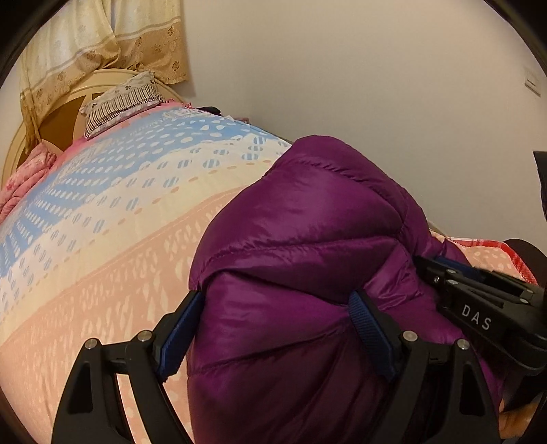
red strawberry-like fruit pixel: no red strawberry-like fruit in view
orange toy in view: false
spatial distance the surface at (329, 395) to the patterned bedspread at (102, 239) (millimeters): 327
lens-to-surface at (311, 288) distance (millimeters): 102
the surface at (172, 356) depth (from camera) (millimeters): 69
